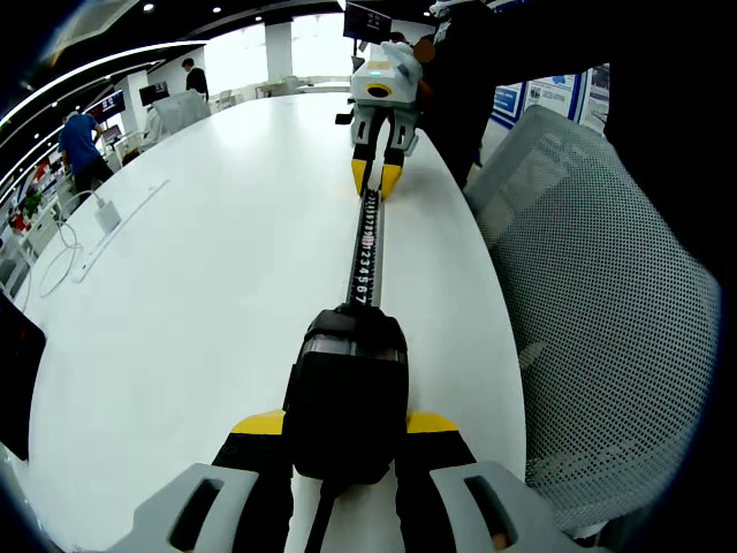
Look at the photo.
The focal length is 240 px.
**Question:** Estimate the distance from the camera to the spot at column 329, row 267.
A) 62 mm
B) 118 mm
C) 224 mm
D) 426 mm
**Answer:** C

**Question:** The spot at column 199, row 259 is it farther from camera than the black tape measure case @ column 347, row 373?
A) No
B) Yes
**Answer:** B

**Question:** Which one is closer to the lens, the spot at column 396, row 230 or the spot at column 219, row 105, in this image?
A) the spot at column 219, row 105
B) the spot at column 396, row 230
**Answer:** B

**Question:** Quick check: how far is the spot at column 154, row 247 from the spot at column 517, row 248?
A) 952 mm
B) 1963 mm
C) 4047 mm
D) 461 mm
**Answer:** D

